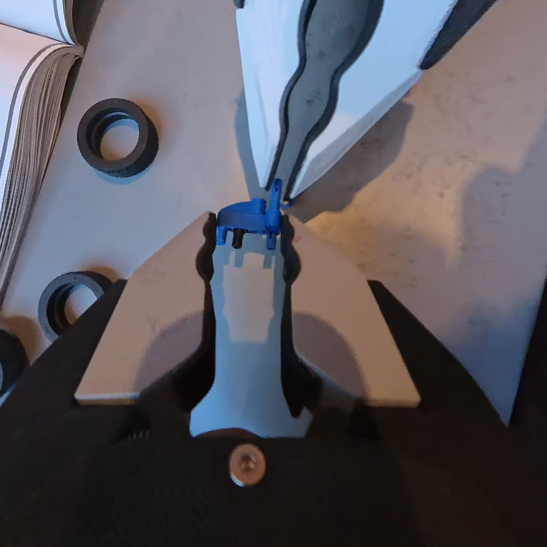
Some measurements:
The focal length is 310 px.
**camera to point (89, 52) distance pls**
~17.3 centimeters

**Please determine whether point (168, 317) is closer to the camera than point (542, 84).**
Yes

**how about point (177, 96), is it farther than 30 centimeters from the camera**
No

